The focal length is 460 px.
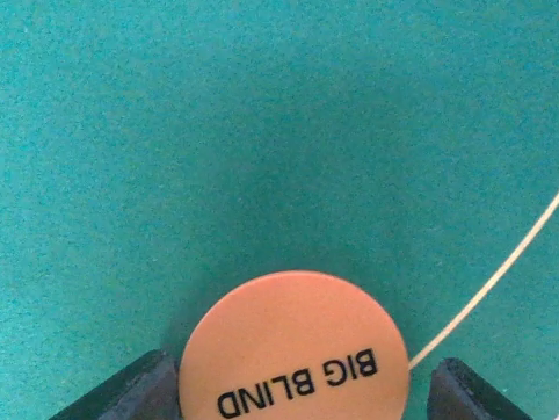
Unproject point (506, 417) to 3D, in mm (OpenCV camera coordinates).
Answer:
(33, 30, 63)

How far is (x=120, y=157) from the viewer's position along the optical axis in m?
0.093

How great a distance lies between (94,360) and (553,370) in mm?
104

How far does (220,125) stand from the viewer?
0.306 feet

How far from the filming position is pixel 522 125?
96 millimetres

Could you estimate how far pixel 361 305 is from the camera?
0.309ft

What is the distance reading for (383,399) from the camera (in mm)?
95

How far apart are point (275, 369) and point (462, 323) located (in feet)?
0.141

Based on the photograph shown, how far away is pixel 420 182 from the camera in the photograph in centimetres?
9.6

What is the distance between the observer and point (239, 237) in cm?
9.6

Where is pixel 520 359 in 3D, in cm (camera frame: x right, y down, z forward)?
(5.6, 3.4, 10.1)

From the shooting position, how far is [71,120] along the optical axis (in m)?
0.092

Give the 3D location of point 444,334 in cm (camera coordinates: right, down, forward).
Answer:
(3.7, 2.8, 10.0)

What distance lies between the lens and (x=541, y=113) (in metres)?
0.096

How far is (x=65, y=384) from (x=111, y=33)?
0.073 metres

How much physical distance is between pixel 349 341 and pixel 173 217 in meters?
0.045

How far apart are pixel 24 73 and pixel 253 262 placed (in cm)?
5.8

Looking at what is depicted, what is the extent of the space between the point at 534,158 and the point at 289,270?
59mm
